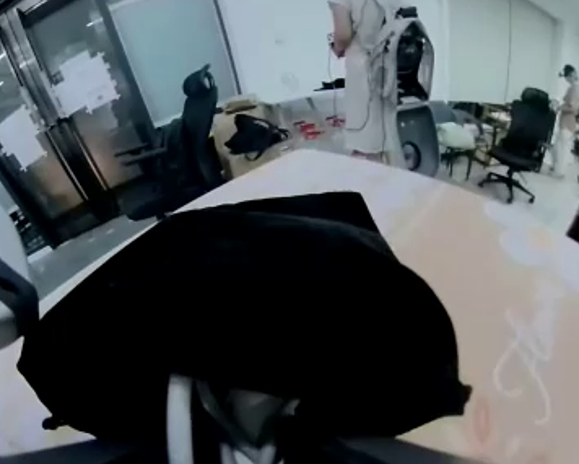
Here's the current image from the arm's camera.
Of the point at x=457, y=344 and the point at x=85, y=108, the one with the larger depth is the point at x=85, y=108.
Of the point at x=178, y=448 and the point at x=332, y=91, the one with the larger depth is the point at x=332, y=91.
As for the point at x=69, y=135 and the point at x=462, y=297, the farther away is the point at x=69, y=135.
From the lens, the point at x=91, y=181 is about 2.12 m away.
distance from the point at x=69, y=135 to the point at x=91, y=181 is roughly 0.52 m
